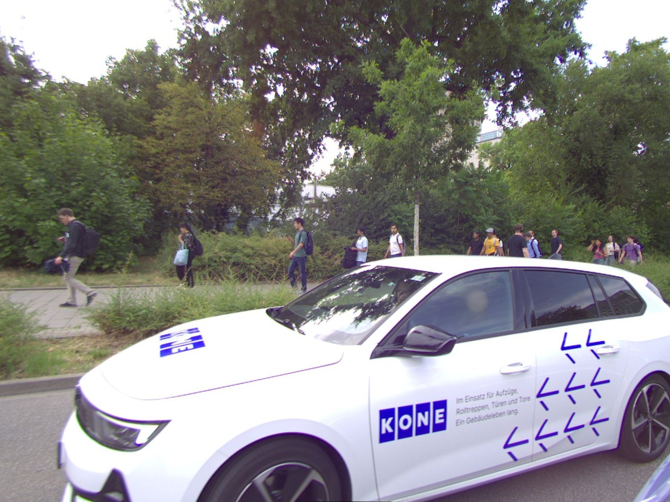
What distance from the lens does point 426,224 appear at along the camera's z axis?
14.9 metres

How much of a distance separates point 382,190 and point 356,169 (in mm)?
1961

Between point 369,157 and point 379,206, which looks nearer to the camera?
point 369,157

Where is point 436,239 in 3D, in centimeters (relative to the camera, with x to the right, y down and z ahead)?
(370, -40, 1482)

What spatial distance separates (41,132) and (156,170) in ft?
34.7

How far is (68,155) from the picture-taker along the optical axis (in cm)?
1284

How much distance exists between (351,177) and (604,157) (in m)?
15.4

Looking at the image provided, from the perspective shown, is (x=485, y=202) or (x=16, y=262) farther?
(x=485, y=202)

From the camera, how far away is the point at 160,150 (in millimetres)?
20580

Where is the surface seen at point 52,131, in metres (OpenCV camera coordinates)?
(-8.70, -3.55, 13.17)

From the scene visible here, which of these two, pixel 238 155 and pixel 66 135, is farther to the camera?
pixel 238 155

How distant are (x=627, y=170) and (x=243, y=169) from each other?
67.4ft

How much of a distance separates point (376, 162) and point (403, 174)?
0.59 m

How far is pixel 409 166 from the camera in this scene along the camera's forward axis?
260 inches

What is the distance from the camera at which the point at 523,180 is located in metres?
25.1

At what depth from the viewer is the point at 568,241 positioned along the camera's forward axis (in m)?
18.1

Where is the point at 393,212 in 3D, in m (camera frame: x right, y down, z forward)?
(2.02, -1.25, 14.08)

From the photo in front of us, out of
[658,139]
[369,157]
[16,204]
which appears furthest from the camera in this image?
[658,139]

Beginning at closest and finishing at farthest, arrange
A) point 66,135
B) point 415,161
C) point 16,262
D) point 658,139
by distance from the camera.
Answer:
point 415,161, point 66,135, point 16,262, point 658,139

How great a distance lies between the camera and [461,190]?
16.0 metres

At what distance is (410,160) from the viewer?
6490mm

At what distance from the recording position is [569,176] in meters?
23.1

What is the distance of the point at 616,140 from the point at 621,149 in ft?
2.58
